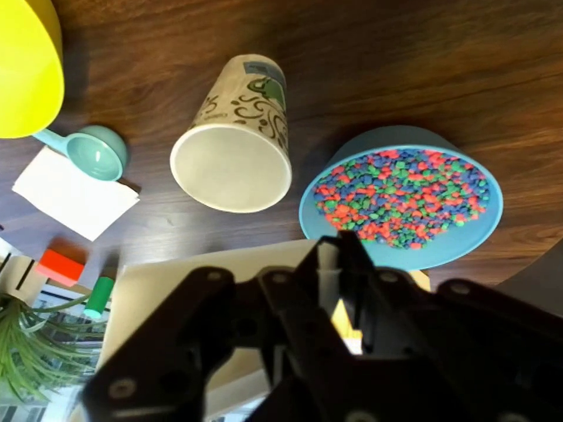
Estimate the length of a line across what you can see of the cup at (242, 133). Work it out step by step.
True size ≈ 7.9 cm
Opposite edges: (179, 138), (288, 131)
Apparent size = √((288 - 179)² + (138 - 131)²) = 109 px
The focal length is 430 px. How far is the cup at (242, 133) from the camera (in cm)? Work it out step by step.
Depth = focal length · true size / apparent size = 430 · 7.9 / 109 = 31.2 cm
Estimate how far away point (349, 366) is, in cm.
8.2
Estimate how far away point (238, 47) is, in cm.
35.9
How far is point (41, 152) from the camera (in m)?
0.48
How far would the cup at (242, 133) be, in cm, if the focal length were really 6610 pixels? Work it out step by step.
Depth = focal length · true size / apparent size = 6610 · 7.9 / 109 = 479.1 cm
